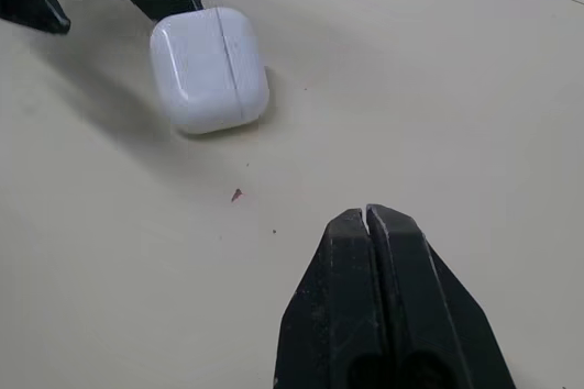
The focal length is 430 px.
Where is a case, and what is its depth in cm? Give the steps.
Position in the image: (209, 70)
Endpoints: (194, 11), (223, 129)
Apparent size = sqrt((223 - 194)^2 + (129 - 11)^2) = 122 px
Real size ≈ 5.3 cm
Depth = focal length * real size / apparent size = 430 * 5.3 / 122 = 18.7 cm
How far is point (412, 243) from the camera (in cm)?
7.4
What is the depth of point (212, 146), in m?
0.189
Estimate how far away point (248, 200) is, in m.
0.173
